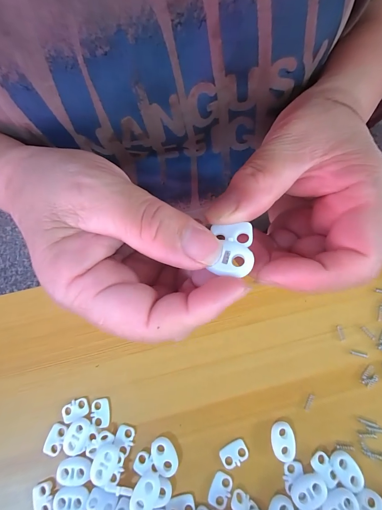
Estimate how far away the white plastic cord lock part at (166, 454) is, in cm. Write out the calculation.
Edges: (157, 437), (171, 477)
Actual size: about 2.8 cm
Apparent size = sqrt((171 - 157)^2 + (477 - 437)^2) = 42 px
Focal length: about 260 px
Depth = focal length * actual size / apparent size = 260 * 2.8 / 42 = 17.3 cm
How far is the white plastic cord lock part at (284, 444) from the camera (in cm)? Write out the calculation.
Edges: (280, 420), (286, 462)
Actual size: about 2.9 cm
Apparent size = sqrt((286 - 280)^2 + (462 - 420)^2) = 42 px
Depth = focal length * actual size / apparent size = 260 * 2.9 / 42 = 18.0 cm
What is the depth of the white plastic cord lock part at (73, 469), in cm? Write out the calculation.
Edges: (56, 472), (90, 472)
Actual size: about 2.2 cm
Apparent size = 90 - 56 = 34 px
Depth = focal length * actual size / apparent size = 260 * 2.2 / 34 = 16.8 cm
